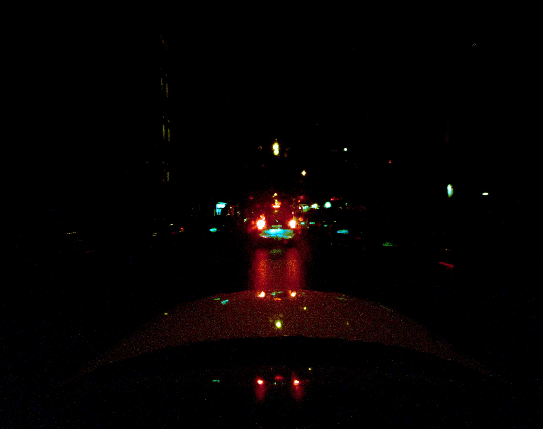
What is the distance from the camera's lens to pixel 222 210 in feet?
98.6

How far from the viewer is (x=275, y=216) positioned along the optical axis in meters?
9.98

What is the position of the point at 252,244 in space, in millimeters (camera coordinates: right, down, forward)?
(-1133, 1524, 9921)

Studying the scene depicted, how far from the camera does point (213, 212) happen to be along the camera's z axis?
82.9ft

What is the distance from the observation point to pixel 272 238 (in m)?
9.86

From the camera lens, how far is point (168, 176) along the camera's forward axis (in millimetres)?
16268

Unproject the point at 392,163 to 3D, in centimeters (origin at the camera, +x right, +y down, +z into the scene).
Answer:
(1179, -494, 2045)

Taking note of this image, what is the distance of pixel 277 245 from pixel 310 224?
15.8 feet

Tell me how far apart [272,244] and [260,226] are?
1066 millimetres

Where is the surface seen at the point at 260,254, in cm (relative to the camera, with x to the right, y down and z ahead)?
(-56, 153, 760)

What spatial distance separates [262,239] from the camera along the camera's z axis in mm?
9949

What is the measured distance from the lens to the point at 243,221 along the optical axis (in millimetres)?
29196

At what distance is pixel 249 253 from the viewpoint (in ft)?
25.8

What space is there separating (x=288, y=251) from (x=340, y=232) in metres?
2.13

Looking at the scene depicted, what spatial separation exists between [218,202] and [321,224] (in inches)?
662

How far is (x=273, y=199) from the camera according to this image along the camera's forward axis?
10053 mm

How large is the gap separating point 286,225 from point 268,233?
3.16 ft
